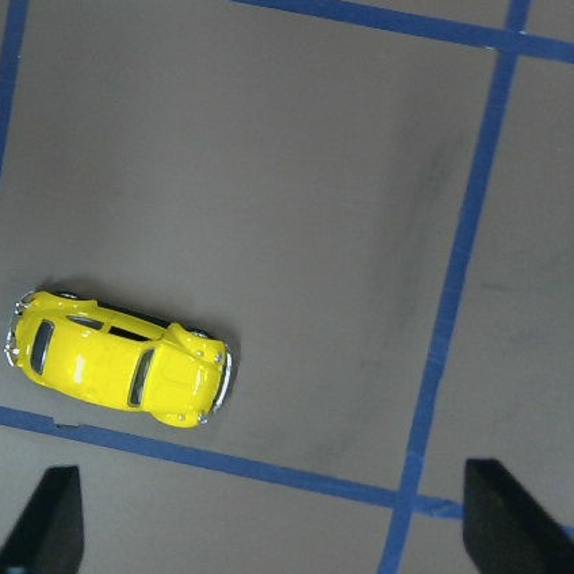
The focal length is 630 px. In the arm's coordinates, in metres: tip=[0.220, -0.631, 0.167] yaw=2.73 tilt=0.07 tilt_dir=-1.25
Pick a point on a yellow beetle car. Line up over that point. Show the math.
Yellow beetle car: at (108, 356)
Where the gripper would land: (262, 348)
Error right in the picture ≈ -0.072 m
Error up in the picture ≈ 0.003 m
Picture right, in the arm's axes = (cos(yaw), sin(yaw)) = (cos(2.73), sin(2.73)) = (-0.916, 0.400)
Picture up, in the arm's axes = (-sin(yaw), cos(yaw)) = (-0.400, -0.916)
Move = error right × picture right + error up × picture up = -0.072 × (-0.916, 0.400) + 0.003 × (-0.400, -0.916) = (0.065, -0.032) m
Target = tip + move = (0.220, -0.631) + (0.065, -0.032) = (0.285, -0.663) m
Distance to move = √(0.065² + (-0.032)²) = 0.072 m
Lined up before moving (within 0.02 m)? 0.072 ≥ 0.02, so no
